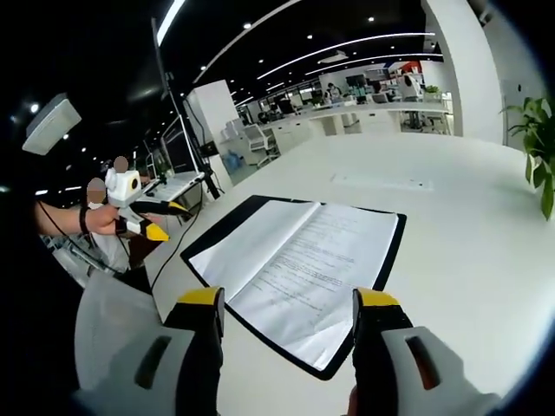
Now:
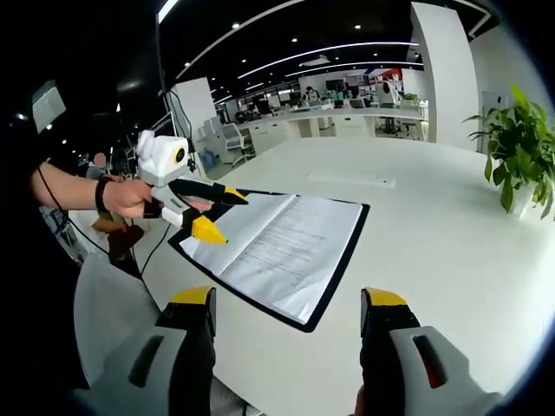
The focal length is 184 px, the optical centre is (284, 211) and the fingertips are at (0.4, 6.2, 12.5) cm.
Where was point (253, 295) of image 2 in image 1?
[264, 331]
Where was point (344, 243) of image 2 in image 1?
[378, 266]
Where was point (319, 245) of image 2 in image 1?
[347, 270]
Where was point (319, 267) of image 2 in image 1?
[345, 301]
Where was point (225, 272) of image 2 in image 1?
[235, 299]
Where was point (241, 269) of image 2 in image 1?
[253, 297]
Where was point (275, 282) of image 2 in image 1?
[290, 317]
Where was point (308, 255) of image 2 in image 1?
[333, 283]
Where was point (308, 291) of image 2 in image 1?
[329, 334]
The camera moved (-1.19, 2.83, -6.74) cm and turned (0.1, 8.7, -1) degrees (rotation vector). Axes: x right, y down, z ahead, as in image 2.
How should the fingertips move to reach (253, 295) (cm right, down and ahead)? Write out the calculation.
Match in image 1: (264, 331)
Lens distortion: too large to triangulate
Estimated depth: about 27.2 cm
Right of the camera: about -5.0 cm
Down from the camera: about 13.5 cm
From the fingertips = (right, down, depth) - fingertips = (-5.0, 13.5, 27.2) - (0.4, 6.2, 12.5) = (-5.4, 7.3, 14.7) cm
Would closing now pinch that exact spot? no
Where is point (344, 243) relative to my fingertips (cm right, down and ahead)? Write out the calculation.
Match in image 1: (378, 266)
Lens distortion: too large to triangulate
Estimated depth: about 32.7 cm
Right of the camera: about 11.2 cm
Down from the camera: about 5.9 cm
From the fingertips = (right, down, depth) - fingertips = (11.2, 5.9, 32.7) - (0.4, 6.2, 12.5) = (10.8, -0.3, 20.2) cm
Would closing now pinch that exact spot? no
